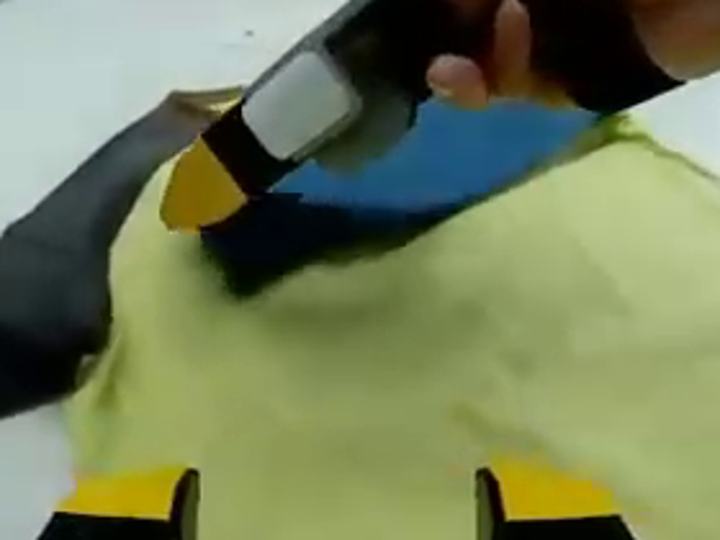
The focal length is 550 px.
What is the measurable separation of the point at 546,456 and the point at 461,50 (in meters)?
0.124

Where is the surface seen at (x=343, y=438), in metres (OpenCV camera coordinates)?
(-0.005, 0.053, 0.166)

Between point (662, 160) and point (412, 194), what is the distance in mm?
166

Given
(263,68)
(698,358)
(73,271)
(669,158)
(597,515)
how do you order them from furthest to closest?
(263,68) > (669,158) > (73,271) > (698,358) > (597,515)

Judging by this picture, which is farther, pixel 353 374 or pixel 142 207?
pixel 142 207

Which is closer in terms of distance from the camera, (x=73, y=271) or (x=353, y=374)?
(x=353, y=374)

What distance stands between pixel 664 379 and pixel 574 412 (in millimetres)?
42

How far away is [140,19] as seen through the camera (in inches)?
20.60

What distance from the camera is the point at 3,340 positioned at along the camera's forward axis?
0.182 meters

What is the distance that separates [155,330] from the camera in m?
0.197

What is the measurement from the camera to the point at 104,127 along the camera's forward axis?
1.083 feet

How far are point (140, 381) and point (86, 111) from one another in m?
0.260

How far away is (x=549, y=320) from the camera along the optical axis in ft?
0.660

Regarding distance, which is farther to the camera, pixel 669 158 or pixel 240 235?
pixel 669 158

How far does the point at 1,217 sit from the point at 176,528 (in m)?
0.251

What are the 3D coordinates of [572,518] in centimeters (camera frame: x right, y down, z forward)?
(3.9, 4.6, 8.8)

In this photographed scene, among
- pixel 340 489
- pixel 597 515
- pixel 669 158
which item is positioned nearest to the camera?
pixel 597 515

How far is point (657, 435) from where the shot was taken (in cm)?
16.0

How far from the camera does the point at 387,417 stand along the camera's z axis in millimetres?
171

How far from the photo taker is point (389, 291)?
214mm

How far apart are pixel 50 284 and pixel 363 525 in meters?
0.161

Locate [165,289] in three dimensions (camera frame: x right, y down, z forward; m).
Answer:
(-0.079, 0.009, 0.213)

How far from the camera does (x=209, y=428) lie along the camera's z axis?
0.168 m
